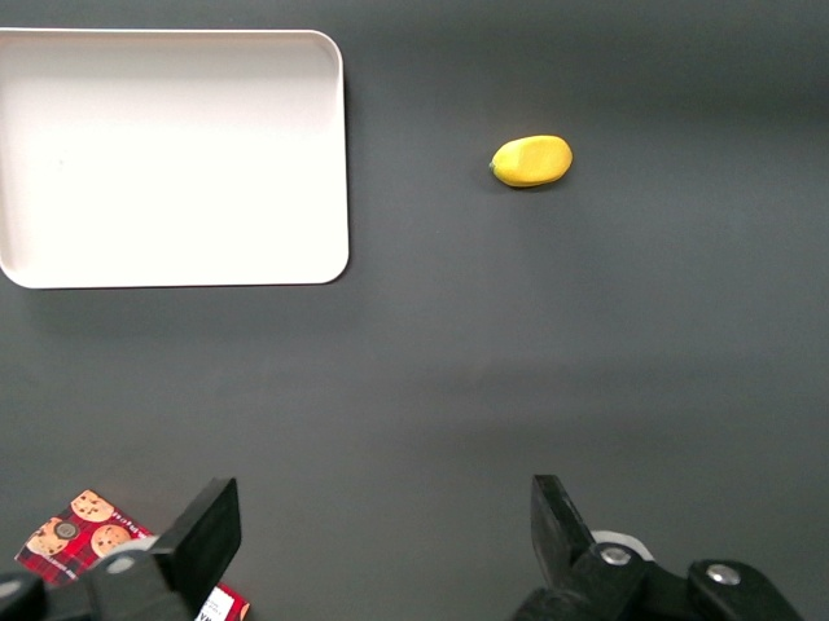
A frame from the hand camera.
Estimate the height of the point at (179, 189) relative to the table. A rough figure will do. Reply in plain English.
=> It's 0 cm up.
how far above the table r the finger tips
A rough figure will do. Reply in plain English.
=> The tips are 42 cm up.
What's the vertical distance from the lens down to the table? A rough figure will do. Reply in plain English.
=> It's 57 cm up.
